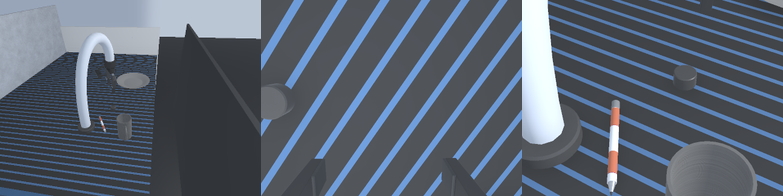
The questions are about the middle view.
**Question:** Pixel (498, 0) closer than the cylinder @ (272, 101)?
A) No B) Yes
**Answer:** A)

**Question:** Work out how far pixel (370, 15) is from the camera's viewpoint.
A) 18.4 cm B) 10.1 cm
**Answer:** A)

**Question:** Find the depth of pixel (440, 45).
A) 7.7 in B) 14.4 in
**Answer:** A)

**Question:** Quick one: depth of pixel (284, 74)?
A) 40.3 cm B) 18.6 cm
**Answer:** B)

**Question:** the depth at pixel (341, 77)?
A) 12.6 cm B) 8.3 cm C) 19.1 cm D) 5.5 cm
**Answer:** C)

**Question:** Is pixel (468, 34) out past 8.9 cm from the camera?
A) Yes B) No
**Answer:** A)

